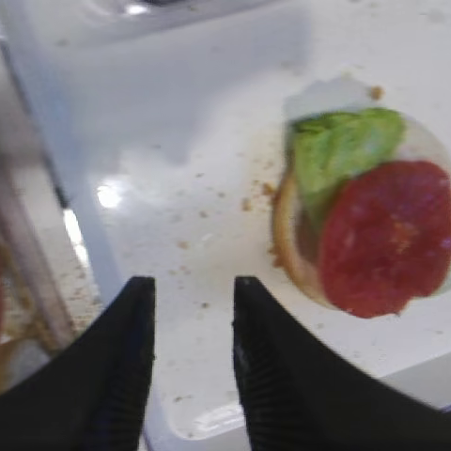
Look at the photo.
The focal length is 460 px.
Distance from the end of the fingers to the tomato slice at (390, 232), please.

10.6cm, roughly.

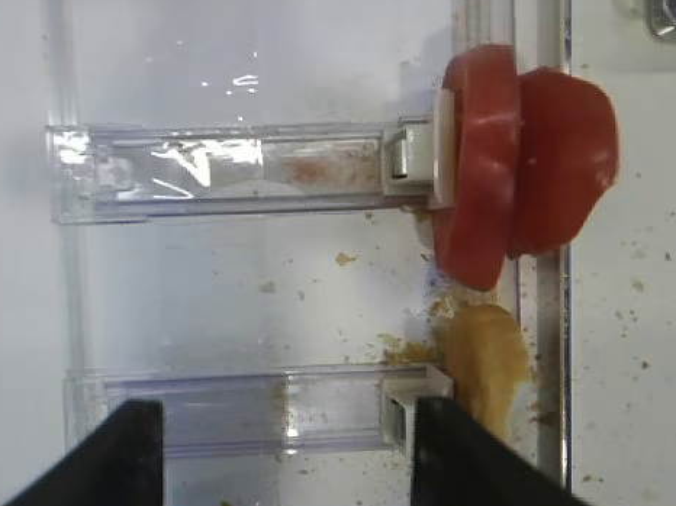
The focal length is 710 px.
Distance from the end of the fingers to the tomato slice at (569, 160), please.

14.9cm, roughly.

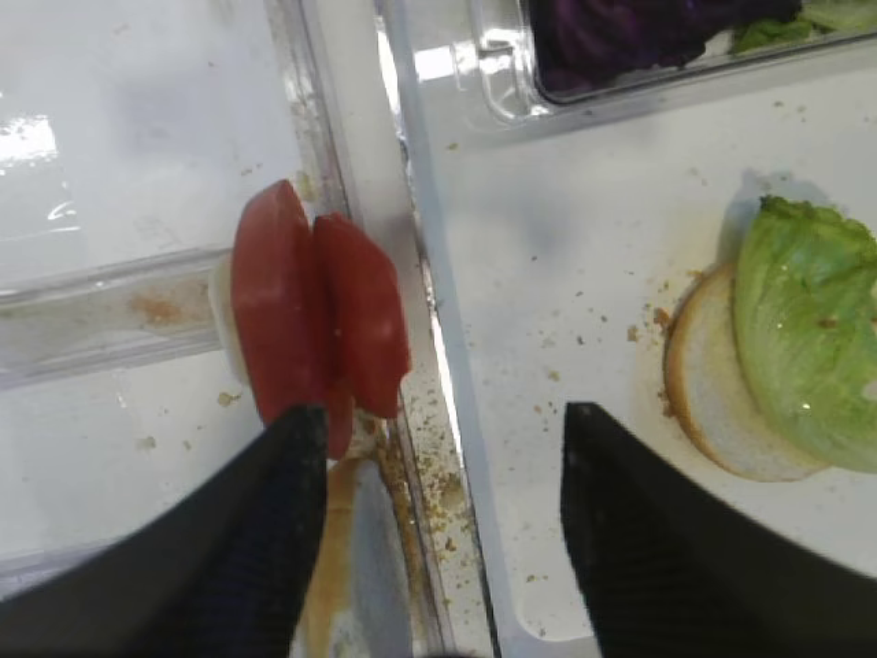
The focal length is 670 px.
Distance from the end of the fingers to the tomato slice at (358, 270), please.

6.5cm, roughly.

